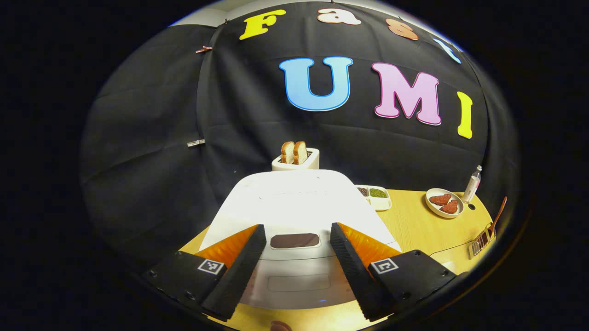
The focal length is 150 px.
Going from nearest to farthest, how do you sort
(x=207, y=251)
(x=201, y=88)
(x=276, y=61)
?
(x=207, y=251)
(x=276, y=61)
(x=201, y=88)

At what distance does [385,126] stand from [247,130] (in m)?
0.64

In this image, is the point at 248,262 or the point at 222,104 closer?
the point at 248,262

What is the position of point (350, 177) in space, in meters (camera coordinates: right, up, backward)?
(0.251, -0.046, -0.633)

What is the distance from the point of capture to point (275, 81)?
0.55 metres

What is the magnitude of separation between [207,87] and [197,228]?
0.95 meters

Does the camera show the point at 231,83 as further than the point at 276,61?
Yes

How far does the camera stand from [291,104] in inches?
22.92

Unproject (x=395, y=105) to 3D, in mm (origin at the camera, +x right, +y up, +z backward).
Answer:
(412, 299, -449)

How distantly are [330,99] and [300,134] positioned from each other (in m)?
0.21

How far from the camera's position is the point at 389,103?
454 mm

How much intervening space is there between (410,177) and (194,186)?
1.13 metres

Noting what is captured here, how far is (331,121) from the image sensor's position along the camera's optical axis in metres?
0.56

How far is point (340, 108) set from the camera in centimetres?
53.4

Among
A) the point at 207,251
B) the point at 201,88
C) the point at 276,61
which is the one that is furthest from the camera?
the point at 201,88

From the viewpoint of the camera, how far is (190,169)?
2.185 feet

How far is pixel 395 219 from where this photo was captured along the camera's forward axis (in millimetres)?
367

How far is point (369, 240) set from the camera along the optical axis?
10.4 cm

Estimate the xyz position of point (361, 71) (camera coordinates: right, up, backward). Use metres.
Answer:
(0.278, 0.458, -0.438)

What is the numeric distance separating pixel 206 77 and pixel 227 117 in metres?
0.34

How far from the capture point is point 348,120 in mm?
543

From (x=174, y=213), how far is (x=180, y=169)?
27.6 cm

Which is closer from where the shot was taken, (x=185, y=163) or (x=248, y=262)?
(x=248, y=262)
